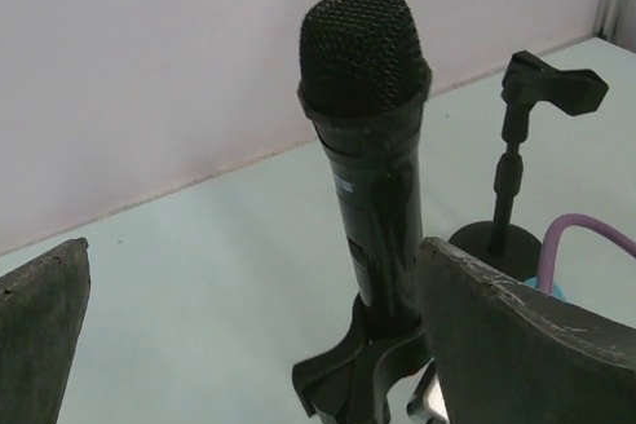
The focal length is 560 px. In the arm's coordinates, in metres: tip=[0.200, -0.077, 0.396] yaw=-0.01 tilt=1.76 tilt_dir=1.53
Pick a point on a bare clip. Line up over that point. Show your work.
Bare clip: at (552, 89)
Spot straight below the gripper: below the image
Offset right in the image ≈ 0.221 m
Offset up in the image ≈ 0.303 m
Image right, in the arm's axes = (cos(yaw), sin(yaw)) = (cos(-0.01), sin(-0.01)) = (1.000, -0.010)
Image up, in the arm's axes = (-sin(yaw), cos(yaw)) = (0.010, 1.000)
Move = offset right × image right + offset up × image up = 0.221 × (1.000, -0.010) + 0.303 × (0.010, 1.000) = (0.224, 0.301) m
Goal = tip + move = (0.200, -0.077) + (0.224, 0.301) = (0.424, 0.224) m
Distance to move = √(0.224² + 0.301²) = 0.375 m
Lined up before moving (within 0.02 m)? 0.375 ≥ 0.02, so no
